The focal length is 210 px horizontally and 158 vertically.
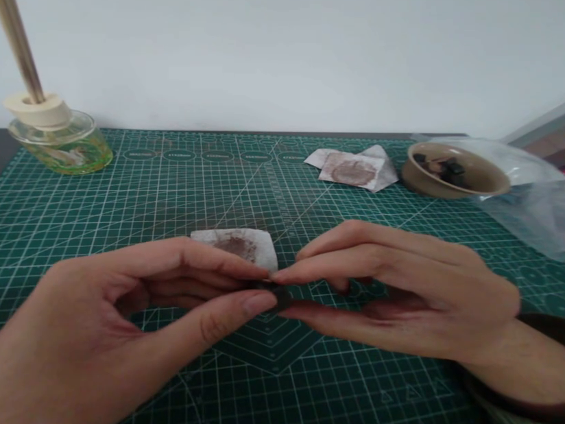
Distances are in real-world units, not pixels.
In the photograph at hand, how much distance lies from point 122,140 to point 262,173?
7.37 inches

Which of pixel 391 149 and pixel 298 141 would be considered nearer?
pixel 298 141

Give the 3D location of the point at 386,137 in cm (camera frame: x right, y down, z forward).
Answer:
(16.4, -16.3, 40.9)

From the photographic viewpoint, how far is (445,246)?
122mm

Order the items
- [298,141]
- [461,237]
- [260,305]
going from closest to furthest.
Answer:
[260,305] → [461,237] → [298,141]

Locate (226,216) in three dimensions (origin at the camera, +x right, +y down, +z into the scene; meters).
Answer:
(-0.057, 0.006, 0.213)

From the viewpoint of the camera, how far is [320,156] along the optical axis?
30.7 cm

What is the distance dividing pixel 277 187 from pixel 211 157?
99 mm

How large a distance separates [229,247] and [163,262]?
102 mm

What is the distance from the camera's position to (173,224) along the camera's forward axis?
18.8 cm

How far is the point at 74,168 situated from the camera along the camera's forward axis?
0.583 feet

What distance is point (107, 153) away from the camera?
7.85 inches

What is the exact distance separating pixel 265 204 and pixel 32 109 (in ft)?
0.760

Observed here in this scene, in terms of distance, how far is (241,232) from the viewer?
199 millimetres

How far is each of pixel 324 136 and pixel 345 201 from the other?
165 mm

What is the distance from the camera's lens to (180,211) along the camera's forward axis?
0.199 metres

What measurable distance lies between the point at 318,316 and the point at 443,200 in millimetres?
289

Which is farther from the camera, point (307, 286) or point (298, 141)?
point (298, 141)

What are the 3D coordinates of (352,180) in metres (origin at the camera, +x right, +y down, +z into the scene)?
(0.081, -0.051, 0.290)

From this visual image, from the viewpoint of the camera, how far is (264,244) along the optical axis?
197mm

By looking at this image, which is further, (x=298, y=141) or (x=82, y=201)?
(x=298, y=141)

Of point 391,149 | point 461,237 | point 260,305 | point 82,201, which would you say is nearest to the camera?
point 260,305

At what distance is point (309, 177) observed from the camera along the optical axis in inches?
11.37
